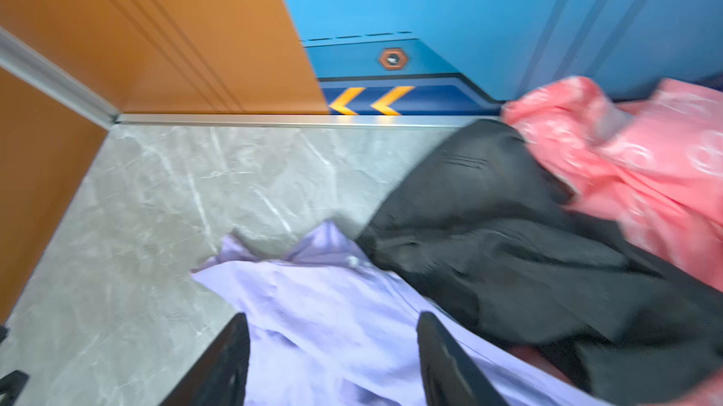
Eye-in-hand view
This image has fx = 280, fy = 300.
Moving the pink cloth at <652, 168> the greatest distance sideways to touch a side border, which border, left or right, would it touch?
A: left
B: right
A: left
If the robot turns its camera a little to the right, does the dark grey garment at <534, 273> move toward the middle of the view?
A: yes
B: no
A: yes
